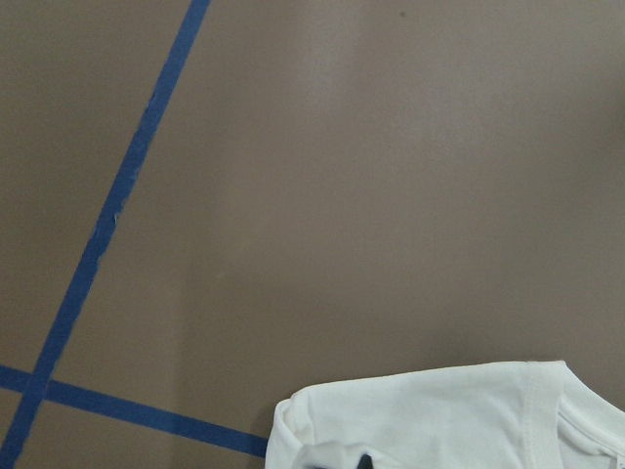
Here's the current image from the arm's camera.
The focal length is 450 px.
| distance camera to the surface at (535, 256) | 12.1 inches. |
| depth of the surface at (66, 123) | 9.5 inches. |
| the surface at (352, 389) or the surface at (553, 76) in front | The surface at (352, 389). |
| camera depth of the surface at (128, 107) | 9.9 inches. |
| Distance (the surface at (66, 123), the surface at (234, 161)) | 3.5 inches. |
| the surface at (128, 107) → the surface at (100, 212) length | 2.4 inches. |
